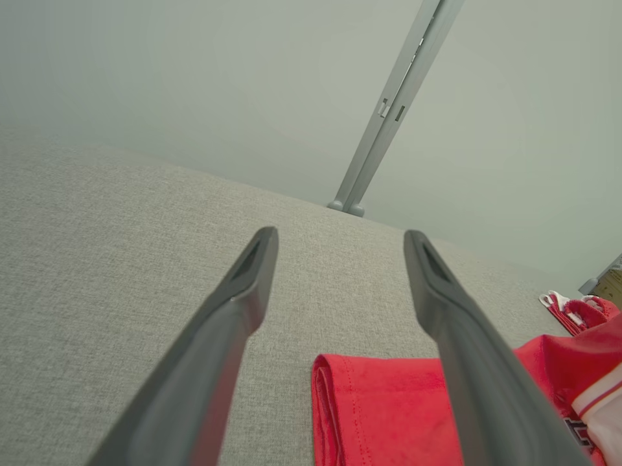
<question>Estimate depth: the spot at column 336, row 207. [cm] Round it.</question>
<answer>Close to 72 cm.</answer>
<question>Could you estimate how far the spot at column 241, row 46 is from the camera (cm)? Round it.</question>
<answer>Estimated at 53 cm.</answer>
<question>Which is the far one, the spot at column 523, row 295 or the spot at column 528, row 25?</question>
<answer>the spot at column 528, row 25</answer>
<question>The spot at column 427, row 150 — depth (cm)? Round it.</question>
<answer>Roughly 68 cm from the viewpoint.</answer>
<question>Quick one: the spot at column 241, row 418 or the spot at column 110, row 83, which is farther out from the camera?</question>
<answer>The more distant is the spot at column 110, row 83.</answer>
